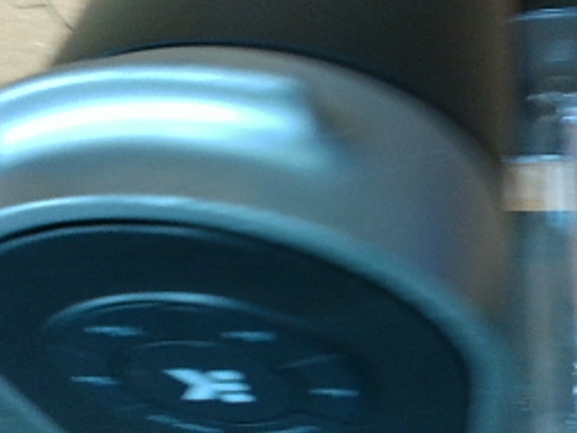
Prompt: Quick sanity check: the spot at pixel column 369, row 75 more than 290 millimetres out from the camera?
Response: no

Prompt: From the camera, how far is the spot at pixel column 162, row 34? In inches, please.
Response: 4.8 inches

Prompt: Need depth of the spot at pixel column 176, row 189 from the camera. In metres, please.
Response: 0.097 metres

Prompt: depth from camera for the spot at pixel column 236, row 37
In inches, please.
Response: 4.6 inches

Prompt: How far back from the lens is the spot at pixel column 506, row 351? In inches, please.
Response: 4.7 inches

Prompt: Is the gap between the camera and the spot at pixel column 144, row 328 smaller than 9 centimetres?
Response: no

